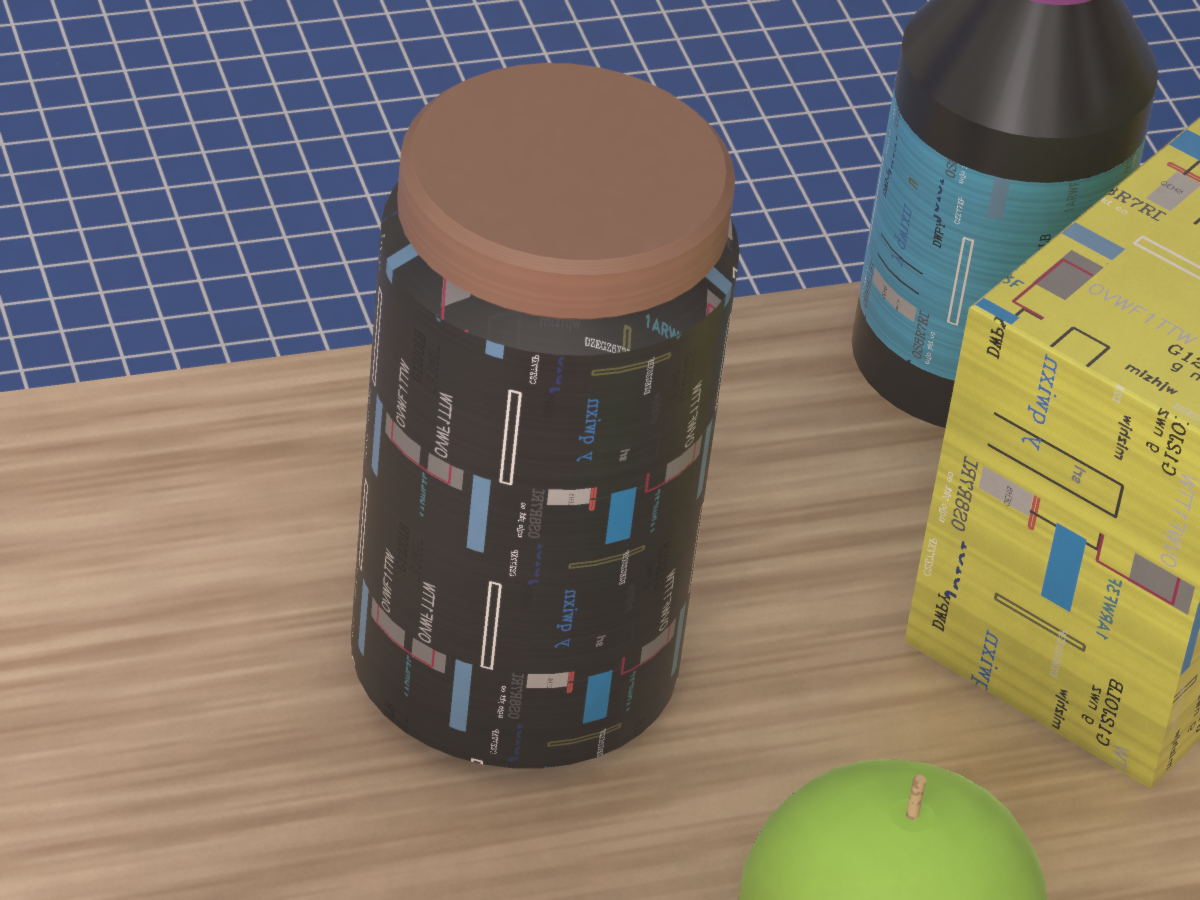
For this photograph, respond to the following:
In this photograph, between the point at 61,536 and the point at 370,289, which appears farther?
the point at 370,289

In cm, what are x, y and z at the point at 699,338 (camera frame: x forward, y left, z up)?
(84.4, -2.0, 2.2)

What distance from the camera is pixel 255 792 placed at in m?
0.903

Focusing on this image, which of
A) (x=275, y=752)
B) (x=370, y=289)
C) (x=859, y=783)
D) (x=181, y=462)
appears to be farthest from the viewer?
(x=370, y=289)

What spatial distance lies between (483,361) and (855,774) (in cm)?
11.1

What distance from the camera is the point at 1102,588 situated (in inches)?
35.63

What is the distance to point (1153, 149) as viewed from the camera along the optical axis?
84.34 inches

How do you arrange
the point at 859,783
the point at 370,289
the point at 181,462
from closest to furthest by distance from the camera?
the point at 859,783, the point at 181,462, the point at 370,289

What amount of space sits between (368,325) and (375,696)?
1080 millimetres

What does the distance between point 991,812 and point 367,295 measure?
1182 millimetres

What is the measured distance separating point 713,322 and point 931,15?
0.150 meters

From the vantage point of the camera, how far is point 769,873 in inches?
33.09

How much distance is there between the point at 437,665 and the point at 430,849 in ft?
0.127

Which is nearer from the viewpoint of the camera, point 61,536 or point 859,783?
point 859,783

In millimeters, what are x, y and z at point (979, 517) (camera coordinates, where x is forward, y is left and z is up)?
(918, -81, -14)

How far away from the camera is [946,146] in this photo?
96.1 cm

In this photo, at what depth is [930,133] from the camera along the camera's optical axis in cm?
96.3

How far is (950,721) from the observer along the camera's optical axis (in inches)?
36.91

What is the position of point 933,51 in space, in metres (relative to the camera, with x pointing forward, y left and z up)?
(0.960, -0.075, 0.089)

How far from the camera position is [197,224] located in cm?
203.1

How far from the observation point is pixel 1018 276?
0.896 m

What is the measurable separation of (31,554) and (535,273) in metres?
0.182
